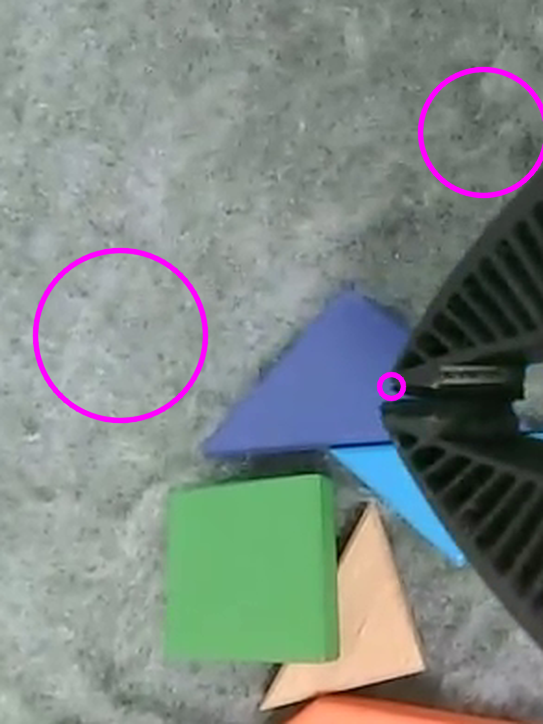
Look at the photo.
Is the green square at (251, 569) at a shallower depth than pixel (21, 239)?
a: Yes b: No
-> a
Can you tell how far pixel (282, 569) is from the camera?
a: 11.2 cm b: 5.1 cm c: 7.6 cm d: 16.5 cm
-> d
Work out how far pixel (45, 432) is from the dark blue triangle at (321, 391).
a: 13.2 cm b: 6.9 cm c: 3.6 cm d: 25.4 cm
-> b
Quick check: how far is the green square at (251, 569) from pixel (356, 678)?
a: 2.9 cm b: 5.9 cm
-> a
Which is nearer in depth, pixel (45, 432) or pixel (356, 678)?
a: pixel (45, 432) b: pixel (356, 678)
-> b
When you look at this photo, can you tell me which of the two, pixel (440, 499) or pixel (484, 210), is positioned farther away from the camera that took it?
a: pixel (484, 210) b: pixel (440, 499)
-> a
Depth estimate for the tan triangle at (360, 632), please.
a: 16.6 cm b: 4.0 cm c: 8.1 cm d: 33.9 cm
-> a
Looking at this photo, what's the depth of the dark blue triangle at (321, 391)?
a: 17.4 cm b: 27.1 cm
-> a
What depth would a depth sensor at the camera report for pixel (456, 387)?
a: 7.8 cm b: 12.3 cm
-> b
